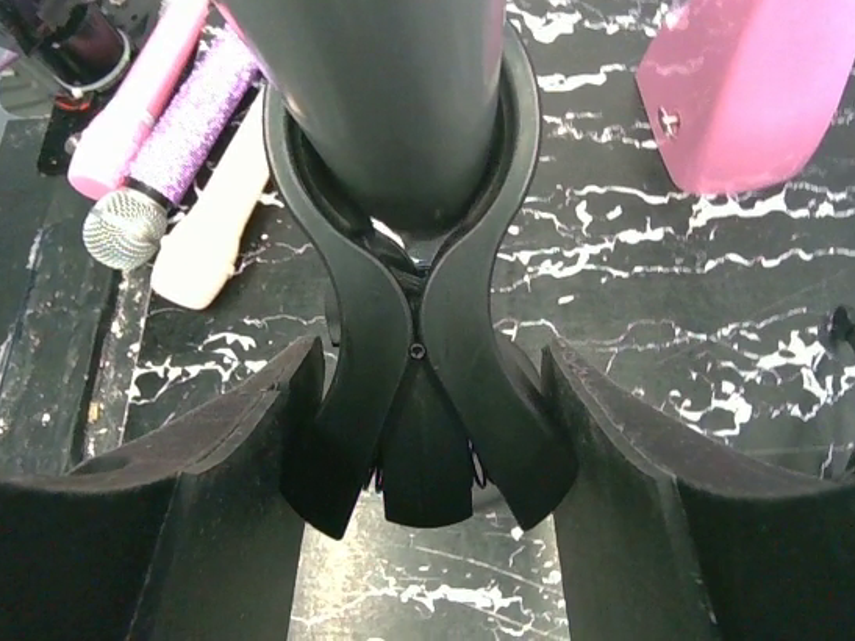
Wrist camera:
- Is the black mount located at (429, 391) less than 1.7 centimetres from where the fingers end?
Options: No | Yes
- No
